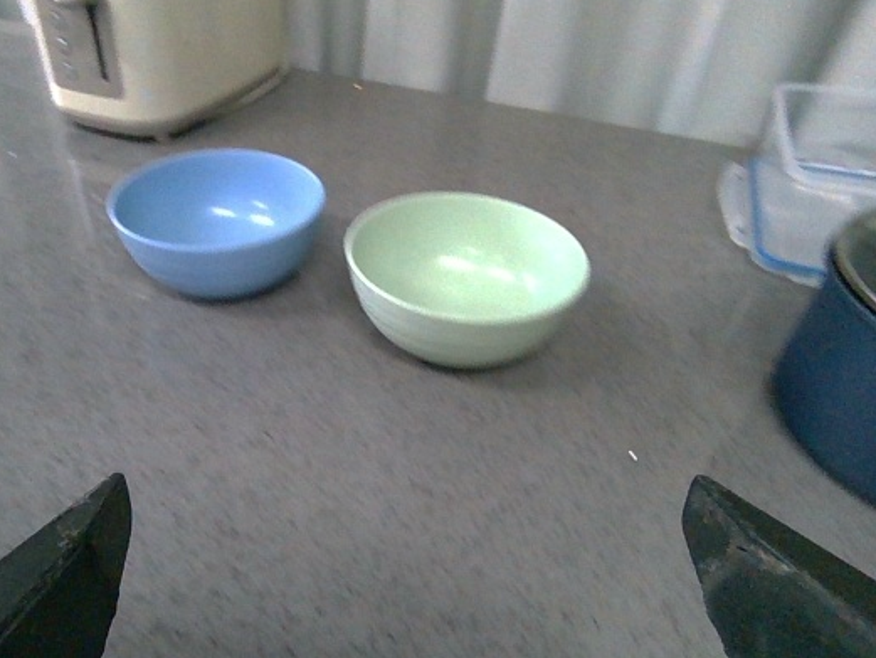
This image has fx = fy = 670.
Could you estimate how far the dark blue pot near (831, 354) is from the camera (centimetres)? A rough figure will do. 32 cm
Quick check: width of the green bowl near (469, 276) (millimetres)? 126 mm
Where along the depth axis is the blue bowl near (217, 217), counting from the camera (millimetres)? 481 mm
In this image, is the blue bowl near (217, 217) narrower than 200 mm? yes
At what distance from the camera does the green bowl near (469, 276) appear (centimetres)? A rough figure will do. 44 cm
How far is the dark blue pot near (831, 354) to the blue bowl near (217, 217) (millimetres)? 375 mm
